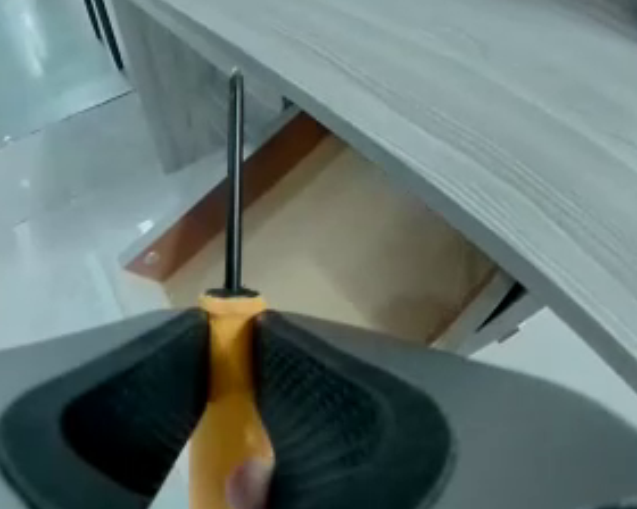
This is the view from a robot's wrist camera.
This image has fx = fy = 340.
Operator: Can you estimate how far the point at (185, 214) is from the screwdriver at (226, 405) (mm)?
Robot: About 161 mm.
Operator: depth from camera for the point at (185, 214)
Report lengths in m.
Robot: About 0.240 m.
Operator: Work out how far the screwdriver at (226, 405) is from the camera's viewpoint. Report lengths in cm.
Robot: About 11.8 cm.
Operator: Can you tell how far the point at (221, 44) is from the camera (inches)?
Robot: About 6.7 in.
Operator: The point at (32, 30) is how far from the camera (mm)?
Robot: About 979 mm.
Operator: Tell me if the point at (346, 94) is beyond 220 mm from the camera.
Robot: No.
